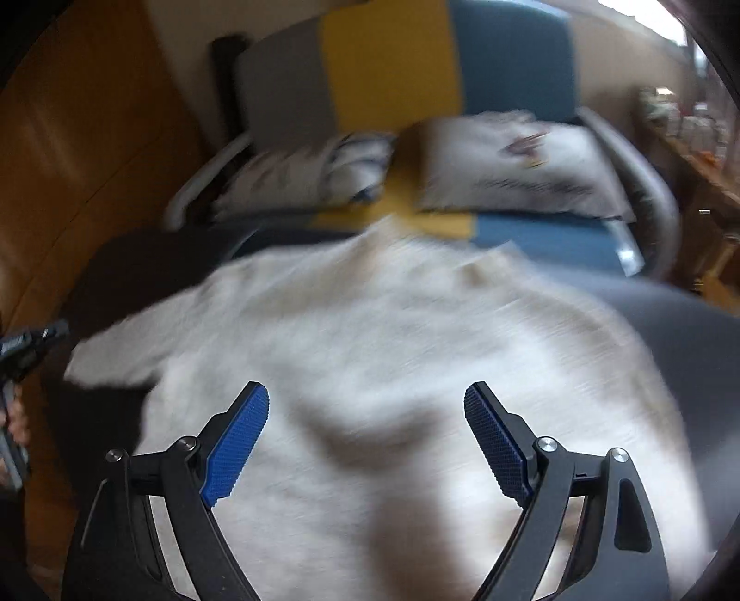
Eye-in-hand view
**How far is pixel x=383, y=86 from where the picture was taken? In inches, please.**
The z-distance from the camera to pixel x=383, y=86 is 23.9 inches.

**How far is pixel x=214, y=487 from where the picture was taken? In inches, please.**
The z-distance from the camera to pixel x=214, y=487 is 2.4 inches.

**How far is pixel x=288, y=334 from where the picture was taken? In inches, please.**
The z-distance from the camera to pixel x=288, y=334 is 8.5 inches.

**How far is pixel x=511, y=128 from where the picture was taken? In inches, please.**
The z-distance from the camera to pixel x=511, y=128 is 18.7 inches.

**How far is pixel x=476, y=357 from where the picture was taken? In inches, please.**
The z-distance from the camera to pixel x=476, y=357 is 7.1 inches.

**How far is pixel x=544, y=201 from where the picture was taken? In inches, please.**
The z-distance from the camera to pixel x=544, y=201 is 18.8 inches.

